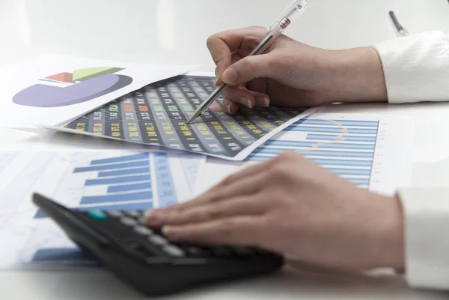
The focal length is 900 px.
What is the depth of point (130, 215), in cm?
62.7
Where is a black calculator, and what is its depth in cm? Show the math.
Position in the image: (154, 252)
Edge pixels: (33, 200), (275, 270)
Apparent size = √((275 - 33)² + (270 - 200)²) = 252 px
Actual size ≈ 16.5 cm
Distance from the camera = focal length · actual size / apparent size = 900 · 16.5 / 252 = 58.9 cm
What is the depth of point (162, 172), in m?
0.765
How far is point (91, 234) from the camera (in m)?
0.587
